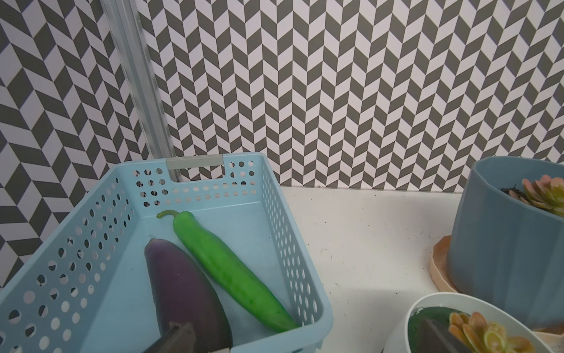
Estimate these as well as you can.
The depth at the spot at column 477, row 276 is 21 centimeters.
In the real scene, the spot at column 164, row 15 and the spot at column 110, row 268 are separated by 35 centimeters, point to point.
Of the spot at column 164, row 15 and the spot at column 193, row 270, the one sitting further away is the spot at column 164, row 15.
Seen from the camera, the spot at column 101, row 94 lies at a depth of 37 centimeters.
The distance from the camera to the spot at column 193, row 317 is 19 centimeters.
The spot at column 415, row 68 appears at a camera distance of 39 centimeters.
